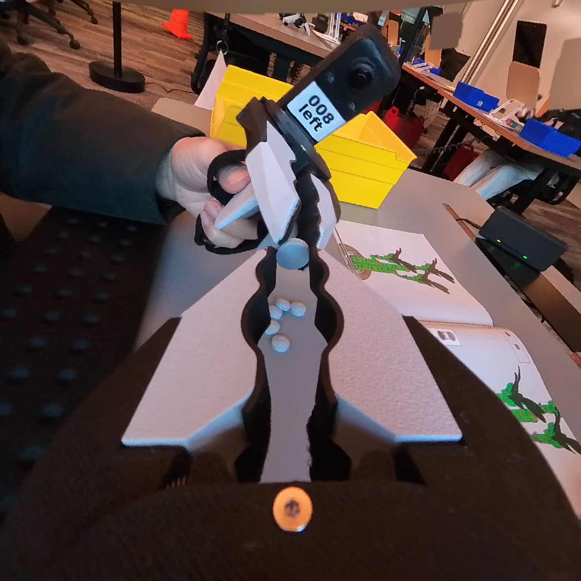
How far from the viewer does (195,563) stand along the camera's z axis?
47 mm

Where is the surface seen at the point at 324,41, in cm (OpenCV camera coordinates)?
(18.4, -131.3, 168.7)

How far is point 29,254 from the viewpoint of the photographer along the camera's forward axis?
0.829 feet

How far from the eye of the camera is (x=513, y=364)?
344mm

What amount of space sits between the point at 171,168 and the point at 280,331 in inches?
6.67

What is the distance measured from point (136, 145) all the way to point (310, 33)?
196.0cm

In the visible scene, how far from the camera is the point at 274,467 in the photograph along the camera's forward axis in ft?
0.712

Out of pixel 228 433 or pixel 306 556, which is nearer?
pixel 306 556

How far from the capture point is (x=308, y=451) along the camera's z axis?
23.1 cm

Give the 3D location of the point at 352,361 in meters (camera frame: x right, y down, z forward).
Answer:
(0.015, 0.017, 0.081)

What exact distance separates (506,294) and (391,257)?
0.188m

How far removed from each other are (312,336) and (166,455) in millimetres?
248

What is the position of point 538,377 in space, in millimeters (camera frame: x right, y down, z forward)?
(265, 92, 347)

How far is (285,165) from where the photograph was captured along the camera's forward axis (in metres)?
0.181

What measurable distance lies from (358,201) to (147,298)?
1.249 ft

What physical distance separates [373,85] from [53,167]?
271mm

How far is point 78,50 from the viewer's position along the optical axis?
273.2 cm

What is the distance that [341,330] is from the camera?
0.089m

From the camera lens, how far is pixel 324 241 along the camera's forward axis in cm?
17.3
